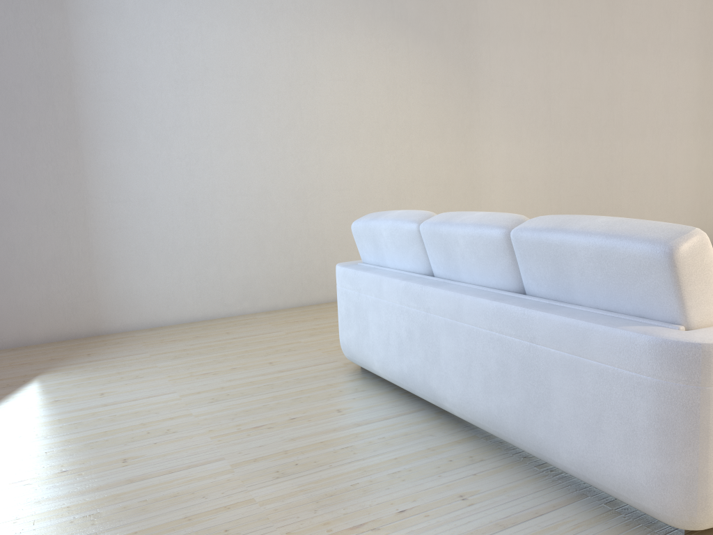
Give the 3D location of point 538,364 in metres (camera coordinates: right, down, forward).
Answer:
(0.58, 0.31, 1.97)

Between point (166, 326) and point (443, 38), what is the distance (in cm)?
344

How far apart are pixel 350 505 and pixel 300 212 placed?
133 inches

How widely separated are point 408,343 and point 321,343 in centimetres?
133

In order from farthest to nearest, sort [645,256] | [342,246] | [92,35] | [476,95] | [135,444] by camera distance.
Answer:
1. [476,95]
2. [342,246]
3. [92,35]
4. [135,444]
5. [645,256]

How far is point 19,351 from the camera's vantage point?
409 cm

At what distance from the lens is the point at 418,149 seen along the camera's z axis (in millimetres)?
5518

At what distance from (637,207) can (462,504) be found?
19.4ft

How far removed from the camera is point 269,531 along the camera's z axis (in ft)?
5.93

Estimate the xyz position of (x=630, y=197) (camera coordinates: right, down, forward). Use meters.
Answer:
(3.04, -0.78, 6.84)

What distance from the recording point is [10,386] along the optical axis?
3324mm

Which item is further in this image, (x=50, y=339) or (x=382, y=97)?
(x=382, y=97)

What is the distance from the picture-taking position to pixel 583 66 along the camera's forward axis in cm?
633

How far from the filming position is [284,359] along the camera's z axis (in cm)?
359

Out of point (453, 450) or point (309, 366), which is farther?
point (309, 366)

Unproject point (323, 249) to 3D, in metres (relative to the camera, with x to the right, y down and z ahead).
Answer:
(-0.28, -0.15, 5.19)

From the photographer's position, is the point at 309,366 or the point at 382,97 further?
the point at 382,97

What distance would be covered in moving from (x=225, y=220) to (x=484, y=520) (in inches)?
136

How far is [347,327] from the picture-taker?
321 centimetres

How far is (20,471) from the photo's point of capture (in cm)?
228

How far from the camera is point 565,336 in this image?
186 cm

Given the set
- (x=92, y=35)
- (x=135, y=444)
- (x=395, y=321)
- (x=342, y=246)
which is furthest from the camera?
(x=342, y=246)

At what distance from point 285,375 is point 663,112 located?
5780mm
